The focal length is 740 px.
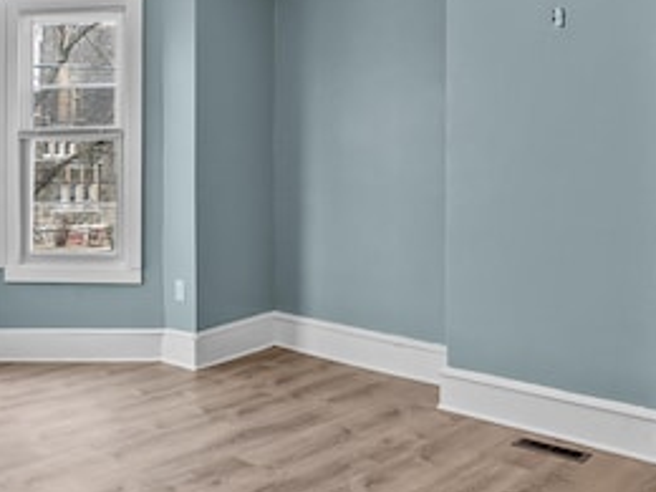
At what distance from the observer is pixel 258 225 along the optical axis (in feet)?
16.7

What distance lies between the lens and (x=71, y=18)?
4435mm

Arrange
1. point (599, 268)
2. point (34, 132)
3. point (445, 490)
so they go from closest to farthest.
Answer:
point (445, 490), point (599, 268), point (34, 132)

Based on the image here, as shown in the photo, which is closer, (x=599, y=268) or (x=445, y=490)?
(x=445, y=490)

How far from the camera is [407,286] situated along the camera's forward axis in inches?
188

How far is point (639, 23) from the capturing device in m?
3.53

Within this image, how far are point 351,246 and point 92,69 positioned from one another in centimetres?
204

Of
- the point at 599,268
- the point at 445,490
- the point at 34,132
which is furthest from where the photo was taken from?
the point at 34,132

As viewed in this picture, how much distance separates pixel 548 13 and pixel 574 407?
5.95 feet

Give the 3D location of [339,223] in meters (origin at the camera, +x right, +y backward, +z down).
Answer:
(0.03, -5.01, -0.16)

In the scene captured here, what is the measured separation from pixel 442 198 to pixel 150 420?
7.07 ft

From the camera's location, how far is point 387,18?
4.73m

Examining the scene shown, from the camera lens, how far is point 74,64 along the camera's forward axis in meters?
4.51

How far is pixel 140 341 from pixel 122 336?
12 centimetres

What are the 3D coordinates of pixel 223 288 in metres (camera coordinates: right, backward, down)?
(-0.70, -4.82, 0.27)

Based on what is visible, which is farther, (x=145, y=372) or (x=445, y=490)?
(x=145, y=372)

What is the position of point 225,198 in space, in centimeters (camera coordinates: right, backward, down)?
(-68, -479, -32)

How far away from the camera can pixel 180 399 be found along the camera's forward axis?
3948 millimetres

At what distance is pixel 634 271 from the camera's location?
11.9ft

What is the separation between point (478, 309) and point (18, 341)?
8.94ft

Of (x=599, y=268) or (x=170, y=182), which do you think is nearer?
(x=599, y=268)

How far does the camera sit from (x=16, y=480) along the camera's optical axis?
9.12ft

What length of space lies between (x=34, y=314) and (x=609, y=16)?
11.5 feet
